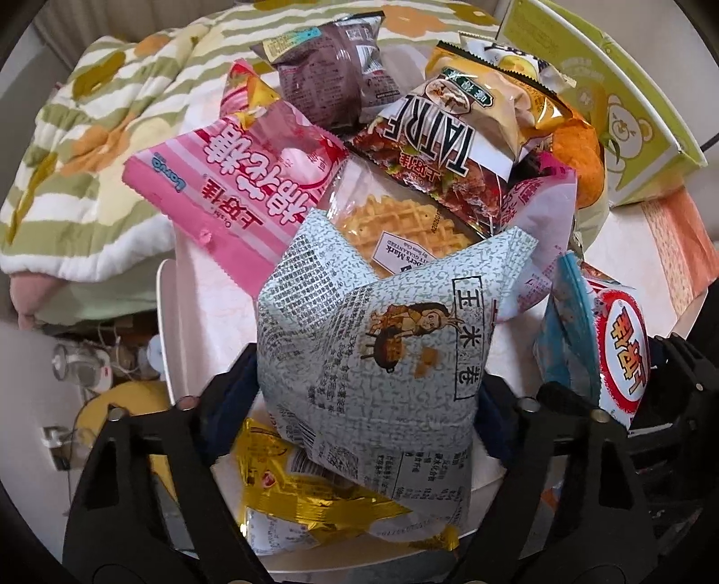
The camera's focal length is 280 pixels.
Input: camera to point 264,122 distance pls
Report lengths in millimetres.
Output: 120
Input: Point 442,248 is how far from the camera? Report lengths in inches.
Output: 6.1
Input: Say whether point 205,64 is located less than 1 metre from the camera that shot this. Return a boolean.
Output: true
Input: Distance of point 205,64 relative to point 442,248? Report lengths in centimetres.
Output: 80.0
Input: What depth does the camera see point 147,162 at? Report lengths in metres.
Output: 0.101
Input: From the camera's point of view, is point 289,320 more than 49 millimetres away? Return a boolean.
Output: true
